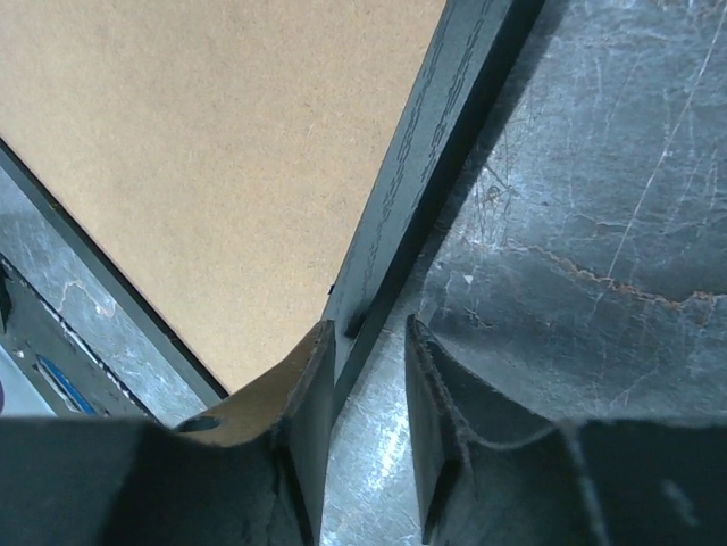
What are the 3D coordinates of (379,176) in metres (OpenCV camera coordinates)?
(0.005, -0.026, 0.131)

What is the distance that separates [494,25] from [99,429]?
106mm

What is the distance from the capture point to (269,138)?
0.525ft

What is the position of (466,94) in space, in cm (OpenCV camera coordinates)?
(2.3, -4.0, 11.1)

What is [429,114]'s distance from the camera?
0.117 meters

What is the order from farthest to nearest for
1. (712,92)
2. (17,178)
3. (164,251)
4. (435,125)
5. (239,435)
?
(17,178), (164,251), (435,125), (712,92), (239,435)

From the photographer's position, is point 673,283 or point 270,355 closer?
point 673,283

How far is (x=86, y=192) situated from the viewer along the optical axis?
25.8 cm

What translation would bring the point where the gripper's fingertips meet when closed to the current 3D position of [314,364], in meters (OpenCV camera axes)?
(-0.012, 0.002, -0.046)

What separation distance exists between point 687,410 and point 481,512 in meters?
0.090

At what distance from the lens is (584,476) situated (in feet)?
0.101

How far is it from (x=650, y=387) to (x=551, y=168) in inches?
2.27

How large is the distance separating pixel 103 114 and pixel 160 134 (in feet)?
0.149

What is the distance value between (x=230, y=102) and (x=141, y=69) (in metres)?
0.055

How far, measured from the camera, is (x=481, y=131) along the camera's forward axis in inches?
4.91

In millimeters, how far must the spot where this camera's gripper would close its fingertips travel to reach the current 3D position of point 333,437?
72

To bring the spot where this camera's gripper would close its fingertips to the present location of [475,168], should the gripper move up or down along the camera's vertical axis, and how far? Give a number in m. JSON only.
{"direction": "up", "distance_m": 0.045}

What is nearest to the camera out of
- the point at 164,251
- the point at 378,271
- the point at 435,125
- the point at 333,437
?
the point at 435,125

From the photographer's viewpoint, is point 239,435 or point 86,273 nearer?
point 239,435

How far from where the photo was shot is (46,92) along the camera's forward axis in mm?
253

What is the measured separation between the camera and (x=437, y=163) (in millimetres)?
121

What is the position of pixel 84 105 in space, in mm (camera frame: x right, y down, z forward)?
(-131, -79, 232)

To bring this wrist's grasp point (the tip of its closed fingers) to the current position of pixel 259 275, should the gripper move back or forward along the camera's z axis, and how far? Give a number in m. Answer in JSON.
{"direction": "forward", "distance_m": 0.038}

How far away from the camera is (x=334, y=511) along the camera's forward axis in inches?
8.49

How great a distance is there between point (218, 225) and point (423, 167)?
9.9 cm

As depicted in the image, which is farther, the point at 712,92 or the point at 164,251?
the point at 164,251

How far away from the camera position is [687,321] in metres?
0.107
